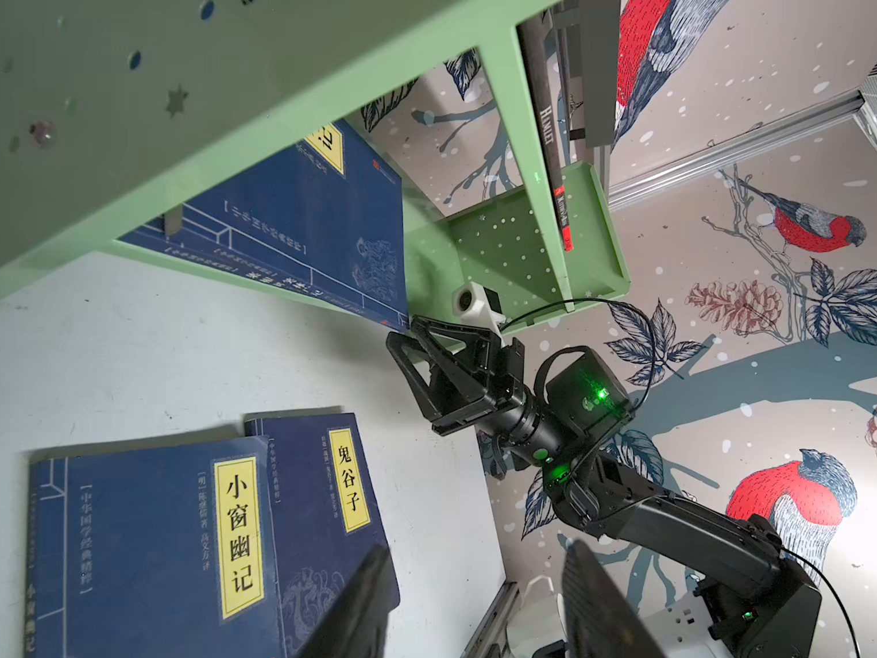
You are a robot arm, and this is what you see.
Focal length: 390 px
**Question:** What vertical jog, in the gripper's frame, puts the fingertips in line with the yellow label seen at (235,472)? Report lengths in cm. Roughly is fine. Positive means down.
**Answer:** 12

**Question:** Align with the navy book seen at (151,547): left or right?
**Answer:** left

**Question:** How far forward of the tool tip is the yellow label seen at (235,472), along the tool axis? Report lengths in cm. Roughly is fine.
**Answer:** 15

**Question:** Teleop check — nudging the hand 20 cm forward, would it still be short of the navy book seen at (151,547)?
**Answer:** no

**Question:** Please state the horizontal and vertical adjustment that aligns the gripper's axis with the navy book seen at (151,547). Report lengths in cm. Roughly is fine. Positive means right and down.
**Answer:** (-19, 12)

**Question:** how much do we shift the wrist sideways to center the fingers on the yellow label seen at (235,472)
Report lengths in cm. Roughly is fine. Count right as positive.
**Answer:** -17

